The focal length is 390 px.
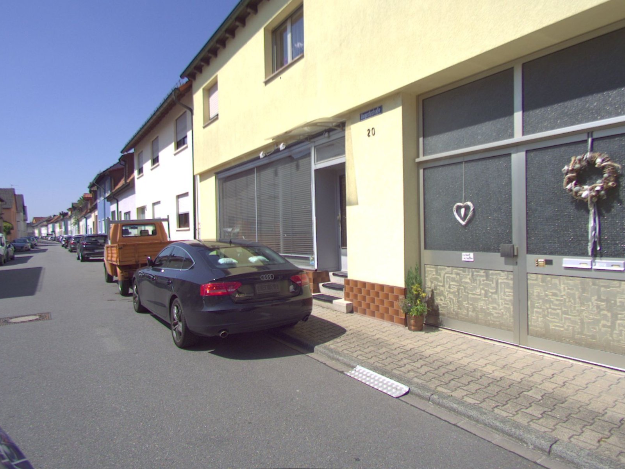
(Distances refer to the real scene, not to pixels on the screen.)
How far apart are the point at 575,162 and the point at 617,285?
4.00 feet

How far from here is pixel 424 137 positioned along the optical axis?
18.7 feet

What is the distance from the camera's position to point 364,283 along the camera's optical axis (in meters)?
6.30

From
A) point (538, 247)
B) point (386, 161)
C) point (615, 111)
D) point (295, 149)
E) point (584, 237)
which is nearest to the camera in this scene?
point (615, 111)

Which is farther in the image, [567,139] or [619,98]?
[567,139]

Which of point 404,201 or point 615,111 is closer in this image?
point 615,111

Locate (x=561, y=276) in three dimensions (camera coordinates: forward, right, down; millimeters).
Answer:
(4238, 2633, 436)

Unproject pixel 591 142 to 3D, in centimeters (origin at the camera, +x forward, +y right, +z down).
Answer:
(398, 277, -88)

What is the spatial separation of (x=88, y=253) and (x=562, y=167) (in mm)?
23748

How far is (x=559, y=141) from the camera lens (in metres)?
4.21

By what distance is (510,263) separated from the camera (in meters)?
4.67

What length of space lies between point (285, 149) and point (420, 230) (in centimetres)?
374

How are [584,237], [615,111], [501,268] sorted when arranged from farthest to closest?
[501,268]
[584,237]
[615,111]

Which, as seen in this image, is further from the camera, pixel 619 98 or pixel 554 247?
pixel 554 247

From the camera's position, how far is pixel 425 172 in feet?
18.9

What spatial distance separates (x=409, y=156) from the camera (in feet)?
18.6

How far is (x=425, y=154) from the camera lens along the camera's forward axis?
5.74m

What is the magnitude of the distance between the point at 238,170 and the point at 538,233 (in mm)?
7721

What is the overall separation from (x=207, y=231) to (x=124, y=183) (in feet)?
56.8

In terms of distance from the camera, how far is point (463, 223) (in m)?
5.29

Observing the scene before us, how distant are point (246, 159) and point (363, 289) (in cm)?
512

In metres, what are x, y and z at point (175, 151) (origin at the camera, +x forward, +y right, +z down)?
(15.61, -5.56, -3.27)

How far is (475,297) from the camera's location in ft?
16.6
